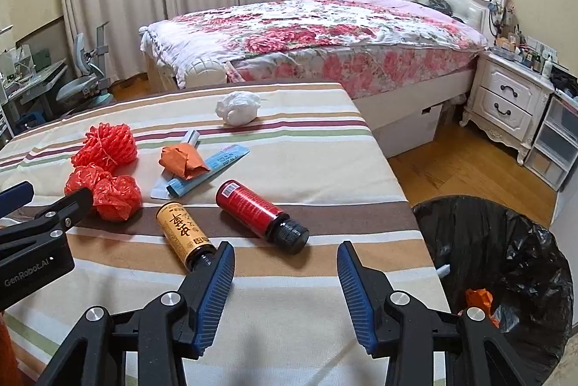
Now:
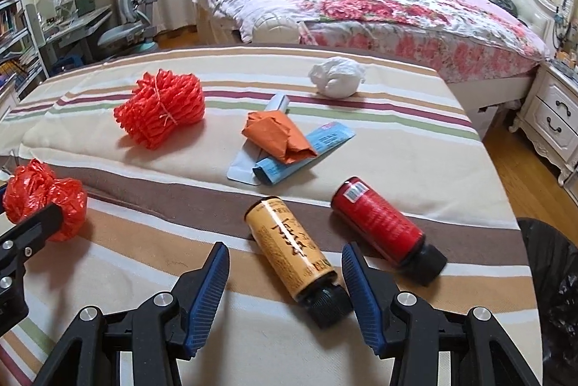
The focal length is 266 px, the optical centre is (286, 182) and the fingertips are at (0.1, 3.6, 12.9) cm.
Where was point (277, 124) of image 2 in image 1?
[179, 152]
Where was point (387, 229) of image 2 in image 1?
[251, 213]
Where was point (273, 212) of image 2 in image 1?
[171, 211]
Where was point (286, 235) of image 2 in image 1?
[178, 223]
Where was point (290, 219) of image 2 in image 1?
[183, 214]
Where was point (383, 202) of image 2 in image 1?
[252, 194]
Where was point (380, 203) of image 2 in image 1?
[249, 195]
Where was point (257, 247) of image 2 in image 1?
[166, 239]
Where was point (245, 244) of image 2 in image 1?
[160, 239]
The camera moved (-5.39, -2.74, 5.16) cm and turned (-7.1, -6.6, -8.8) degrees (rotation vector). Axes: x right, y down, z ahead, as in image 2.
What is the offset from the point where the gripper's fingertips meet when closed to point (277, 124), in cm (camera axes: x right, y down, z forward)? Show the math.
Match in image 1: (179, 152)
Lens distortion: too large to triangulate
Depth by eye ≈ 16.3 cm
Right of the camera = (x − centre x) × depth / focal length = (277 − 286) × 16.3 / 266 = -0.6 cm
Down from the camera = (y − centre y) × depth / focal length = (124 − 182) × 16.3 / 266 = -3.6 cm
Offset = (right, down, depth) − fingertips = (-0.6, -3.6, 16.3) − (0.1, 3.6, 12.9) = (-0.7, -7.2, 3.4) cm
If I closed now, would that point be between the fingertips? no
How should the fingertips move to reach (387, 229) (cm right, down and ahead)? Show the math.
Match in image 1: (251, 213)
Lens distortion: small
Without the rotation = (251, 213) rotated by (7.1, 6.6, 8.8) degrees = (280, 177)
Shift in x = 280 − 387 = -107 px
Pixels from centre = 280 − 286 = -6 px
Depth = (focal length × move right − pixels from centre × move ahead) / shift = (266 × (-5.39) − (-6) × 5.16) / (-107) = (-1433.74 − (-30.96)) / (-107) = -1402.78 / (-107) = 13.1 cm
Right of the camera ≈ 5.3 cm
Down from the camera ≈ 2.5 cm
Offset = (right, down, depth) − fingertips = (5.3, 2.5, 13.1) − (0.1, 3.6, 12.9) = (5.2, -1.1, 0.2) cm
If I closed now, would that point be between the fingertips? no
